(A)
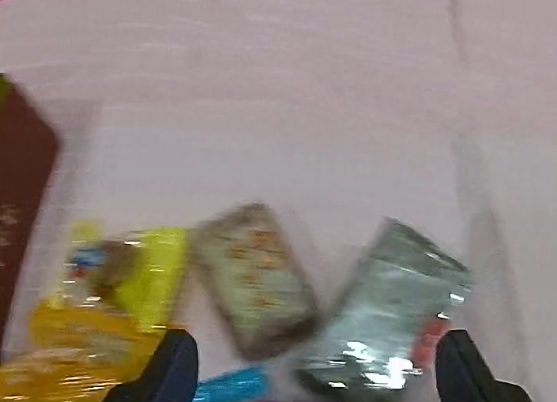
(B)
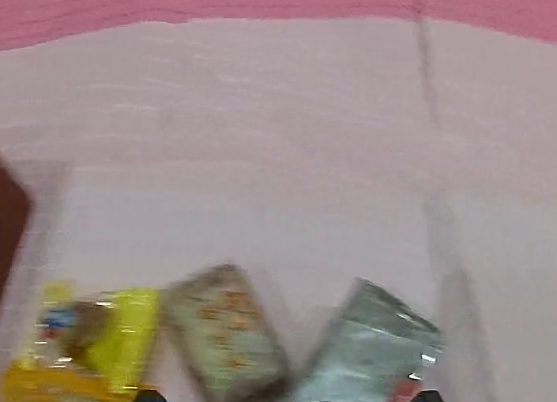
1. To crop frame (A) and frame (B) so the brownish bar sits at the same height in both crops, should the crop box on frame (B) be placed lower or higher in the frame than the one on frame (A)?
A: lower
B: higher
A
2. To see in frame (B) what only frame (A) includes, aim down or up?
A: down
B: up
A
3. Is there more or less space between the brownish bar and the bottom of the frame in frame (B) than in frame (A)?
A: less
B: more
A
